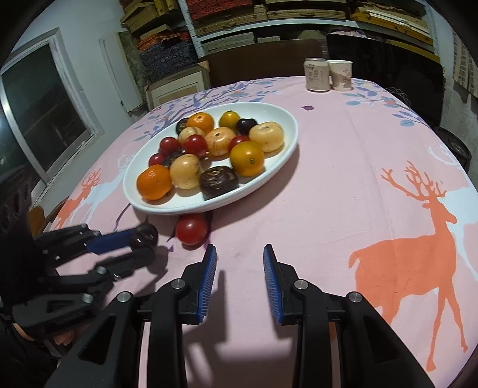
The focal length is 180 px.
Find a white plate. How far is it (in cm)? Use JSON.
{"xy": [179, 201], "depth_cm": 20.6}
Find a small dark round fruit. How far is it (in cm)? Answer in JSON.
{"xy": [170, 144], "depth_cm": 24.3}
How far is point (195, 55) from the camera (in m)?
1.094
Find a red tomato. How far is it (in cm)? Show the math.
Position in the image: (191, 226)
Edges: (175, 229), (207, 229)
Apparent span = 207 − 175 = 32 px
True span ≈ 3.0 cm
Depth = focal length × true span / apparent span = 180 × 3.0 / 32 = 16.9 cm
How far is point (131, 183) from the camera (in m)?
0.227
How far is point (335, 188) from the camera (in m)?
0.174
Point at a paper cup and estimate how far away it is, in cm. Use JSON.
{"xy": [341, 69], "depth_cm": 31.6}
